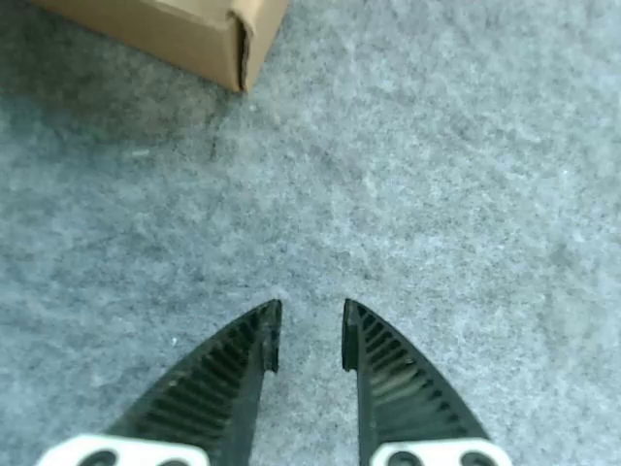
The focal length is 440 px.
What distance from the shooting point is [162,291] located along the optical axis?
0.128m

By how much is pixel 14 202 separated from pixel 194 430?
0.299 ft

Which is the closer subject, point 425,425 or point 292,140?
point 425,425

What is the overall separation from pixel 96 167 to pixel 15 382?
0.064 metres

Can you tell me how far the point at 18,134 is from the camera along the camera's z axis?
0.417ft

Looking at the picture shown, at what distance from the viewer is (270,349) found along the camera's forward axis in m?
0.109

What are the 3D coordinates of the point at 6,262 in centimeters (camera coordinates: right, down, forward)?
(-8.8, 0.8, 12.3)

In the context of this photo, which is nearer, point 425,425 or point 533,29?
point 425,425

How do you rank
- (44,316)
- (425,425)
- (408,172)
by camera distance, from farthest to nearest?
1. (408,172)
2. (44,316)
3. (425,425)

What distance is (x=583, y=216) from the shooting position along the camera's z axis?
151mm

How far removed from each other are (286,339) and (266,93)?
0.077m

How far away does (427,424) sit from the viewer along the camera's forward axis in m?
0.084

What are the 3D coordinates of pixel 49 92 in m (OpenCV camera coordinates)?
(-0.081, -0.042, 0.130)

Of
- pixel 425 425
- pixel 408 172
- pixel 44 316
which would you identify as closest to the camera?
pixel 425 425

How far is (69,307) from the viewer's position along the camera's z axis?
12.4 centimetres

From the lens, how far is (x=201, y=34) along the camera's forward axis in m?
0.103

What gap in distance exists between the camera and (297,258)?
135mm

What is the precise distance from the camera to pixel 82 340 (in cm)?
12.4

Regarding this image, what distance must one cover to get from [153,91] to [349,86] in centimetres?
6.1

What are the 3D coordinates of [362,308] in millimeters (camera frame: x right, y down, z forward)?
(11, 21, 123)

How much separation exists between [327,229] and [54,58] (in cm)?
9.6

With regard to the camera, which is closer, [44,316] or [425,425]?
[425,425]

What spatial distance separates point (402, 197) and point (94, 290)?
9.7cm
